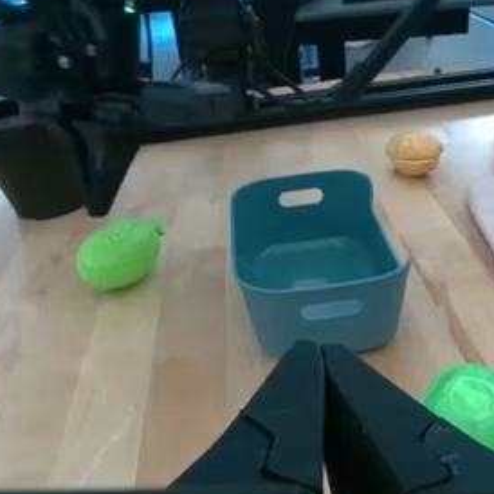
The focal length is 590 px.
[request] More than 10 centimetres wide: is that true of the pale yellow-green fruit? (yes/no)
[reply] no
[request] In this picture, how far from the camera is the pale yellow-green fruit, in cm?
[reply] approximately 43 centimetres
